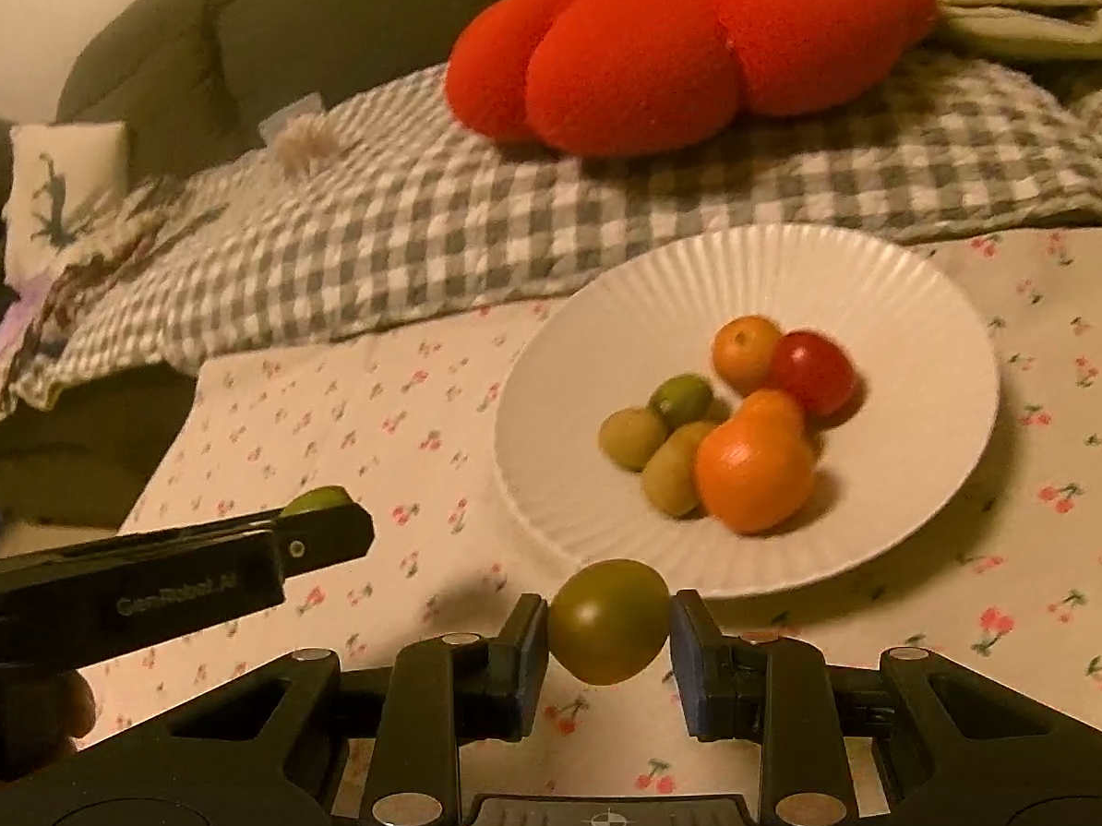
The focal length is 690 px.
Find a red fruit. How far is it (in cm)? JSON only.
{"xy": [812, 369], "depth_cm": 26.7}
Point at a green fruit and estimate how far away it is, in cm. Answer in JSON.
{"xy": [612, 611], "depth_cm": 13.2}
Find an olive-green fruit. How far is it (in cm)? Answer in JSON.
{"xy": [684, 399], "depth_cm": 29.0}
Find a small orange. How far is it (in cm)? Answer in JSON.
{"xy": [746, 344], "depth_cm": 29.3}
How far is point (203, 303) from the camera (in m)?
0.511
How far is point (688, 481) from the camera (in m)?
0.249
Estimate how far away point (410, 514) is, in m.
0.333
